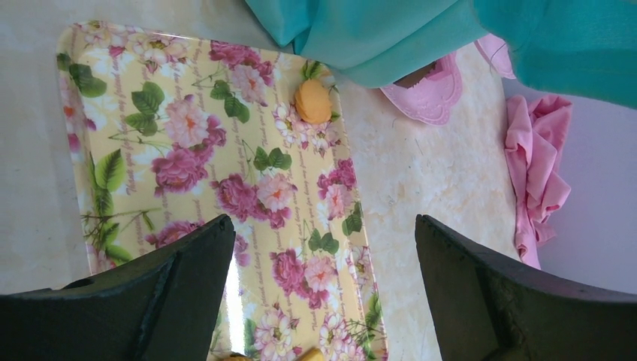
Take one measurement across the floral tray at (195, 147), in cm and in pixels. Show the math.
True size ≈ 21.2 cm
Edge pixels: (81, 215), (353, 171)
Apparent size = √((353 - 81)² + (215 - 171)²) = 276 px
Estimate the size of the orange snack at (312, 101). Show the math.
True size ≈ 3.8 cm
Edge pixels: (307, 81), (318, 124)
Apparent size = √((318 - 307)² + (124 - 81)²) = 44 px
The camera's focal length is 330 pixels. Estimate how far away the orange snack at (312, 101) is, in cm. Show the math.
Depth = focal length · true size / apparent size = 330 · 3.8 / 44 = 28.5 cm
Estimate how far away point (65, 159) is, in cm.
18.0
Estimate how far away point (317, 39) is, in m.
0.256
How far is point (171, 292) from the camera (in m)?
0.089
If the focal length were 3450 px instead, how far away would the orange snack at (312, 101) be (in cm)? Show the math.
Depth = focal length · true size / apparent size = 3450 · 3.8 / 44 = 298.0 cm
